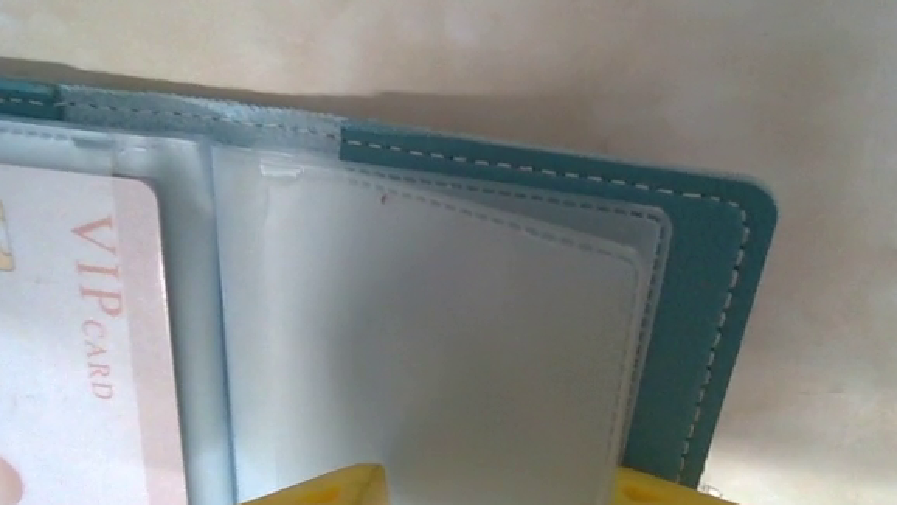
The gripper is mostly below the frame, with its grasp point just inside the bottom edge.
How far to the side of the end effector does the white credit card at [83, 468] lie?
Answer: For the white credit card at [83, 468]: 3 inches left.
